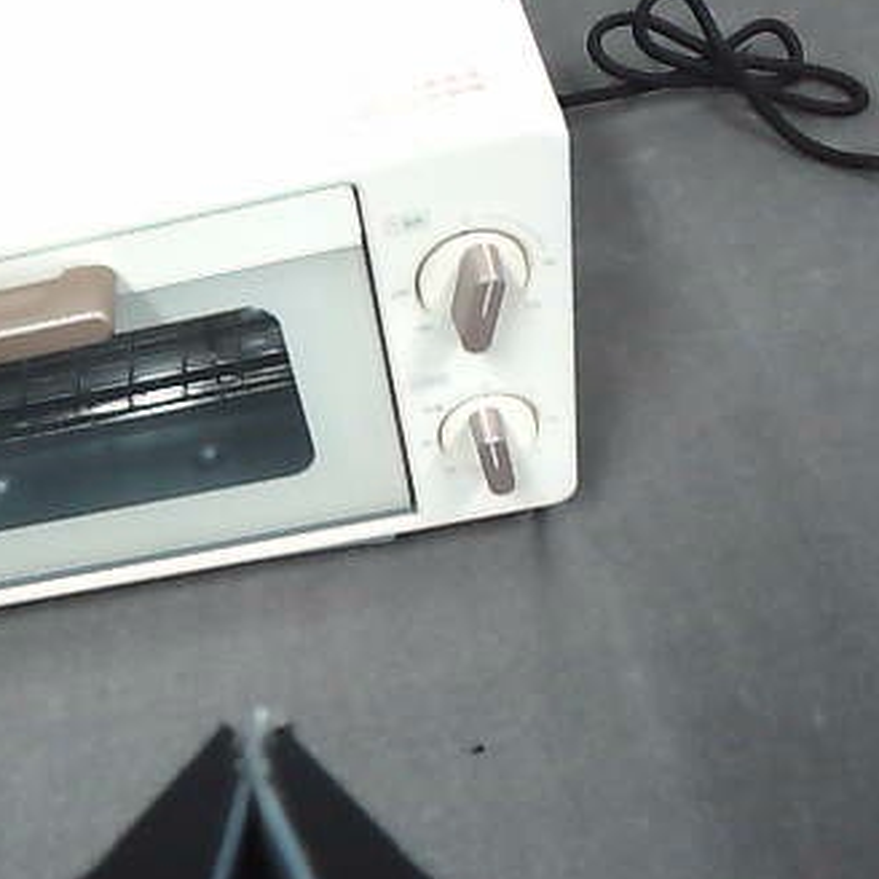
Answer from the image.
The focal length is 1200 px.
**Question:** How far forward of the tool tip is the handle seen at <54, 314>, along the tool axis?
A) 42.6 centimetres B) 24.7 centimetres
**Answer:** B) 24.7 centimetres

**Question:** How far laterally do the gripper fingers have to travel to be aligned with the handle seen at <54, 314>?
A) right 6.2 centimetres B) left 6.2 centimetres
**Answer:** B) left 6.2 centimetres

